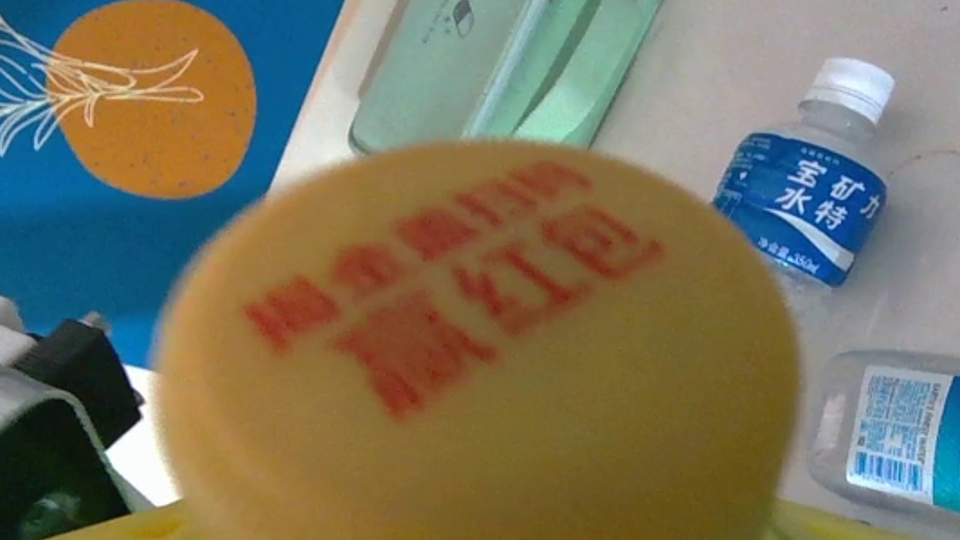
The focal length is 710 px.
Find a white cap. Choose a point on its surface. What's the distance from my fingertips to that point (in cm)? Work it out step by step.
Where the fingertips would meet: pixel (492, 528), depth ≈ 9.4 cm
White cap: pixel (856, 85), depth ≈ 28.4 cm
Forward = object depth − fingertip depth = 28.4 − 9.4 = 19.0 cm
Right of the fingertips ≈ 15.0 cm
Down from the fingertips ≈ -11.0 cm
Total distance = √(forward² + right² + down²) = √(19.0² + 15.0² + (-11.0)²) = 26.6 cm
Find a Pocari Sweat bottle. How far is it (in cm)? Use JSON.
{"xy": [804, 189], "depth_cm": 27.3}
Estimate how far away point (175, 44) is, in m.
0.564
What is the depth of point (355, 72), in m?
0.644
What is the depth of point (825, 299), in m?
0.313
